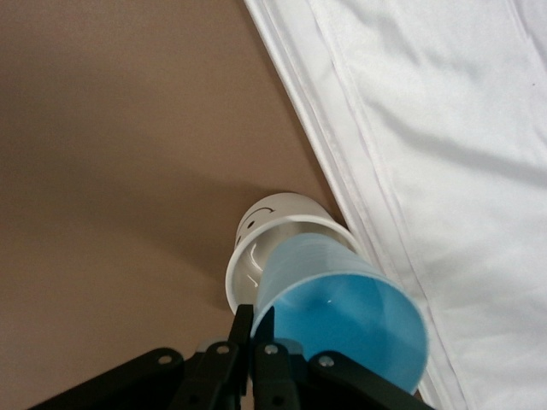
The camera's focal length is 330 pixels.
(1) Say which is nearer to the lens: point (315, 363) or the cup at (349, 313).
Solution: point (315, 363)
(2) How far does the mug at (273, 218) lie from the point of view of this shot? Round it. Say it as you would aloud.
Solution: eight inches
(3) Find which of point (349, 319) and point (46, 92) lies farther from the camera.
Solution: point (46, 92)
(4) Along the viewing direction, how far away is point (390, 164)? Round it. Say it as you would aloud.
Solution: ten inches
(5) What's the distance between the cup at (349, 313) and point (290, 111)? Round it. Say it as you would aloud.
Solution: six inches
